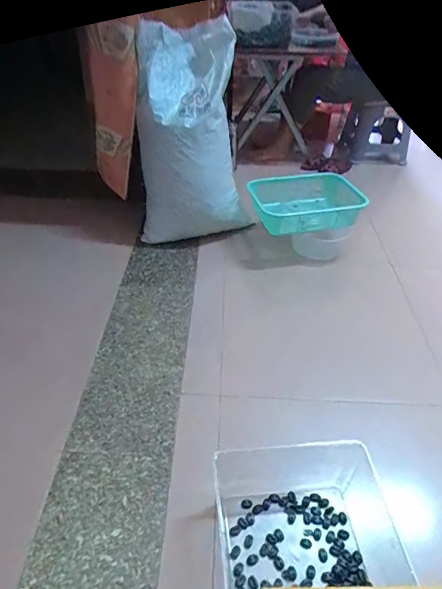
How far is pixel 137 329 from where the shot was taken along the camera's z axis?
4.420ft

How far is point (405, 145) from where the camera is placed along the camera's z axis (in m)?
2.563

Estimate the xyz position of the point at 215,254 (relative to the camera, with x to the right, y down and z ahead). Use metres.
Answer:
(-0.022, -0.155, 1.656)

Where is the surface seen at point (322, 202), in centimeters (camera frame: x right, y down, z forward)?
(43.0, -39.0, 183.3)

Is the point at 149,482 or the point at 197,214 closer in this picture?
the point at 149,482

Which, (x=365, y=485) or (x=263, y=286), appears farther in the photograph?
(x=263, y=286)

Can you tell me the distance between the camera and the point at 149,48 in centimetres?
154.7

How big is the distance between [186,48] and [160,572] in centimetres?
166.1

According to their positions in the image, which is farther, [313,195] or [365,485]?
[313,195]

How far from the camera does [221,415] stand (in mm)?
1051

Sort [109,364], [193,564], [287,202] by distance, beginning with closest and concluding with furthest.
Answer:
[193,564]
[109,364]
[287,202]

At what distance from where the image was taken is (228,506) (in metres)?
0.897

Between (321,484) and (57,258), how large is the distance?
862 millimetres

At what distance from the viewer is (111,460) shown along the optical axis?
0.976m

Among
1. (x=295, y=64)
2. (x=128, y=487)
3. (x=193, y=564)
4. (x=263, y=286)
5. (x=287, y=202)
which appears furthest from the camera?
(x=295, y=64)

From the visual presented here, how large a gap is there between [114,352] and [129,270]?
1.466ft

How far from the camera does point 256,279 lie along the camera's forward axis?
5.133 feet

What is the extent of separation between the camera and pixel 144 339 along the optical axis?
4.281 ft

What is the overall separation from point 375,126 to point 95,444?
7.970 feet

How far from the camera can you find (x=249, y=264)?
63.19 inches

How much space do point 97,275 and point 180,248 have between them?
0.491m

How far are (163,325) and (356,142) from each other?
1.896 meters

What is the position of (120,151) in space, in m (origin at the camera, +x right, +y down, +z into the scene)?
(-0.418, -0.598, 1.805)
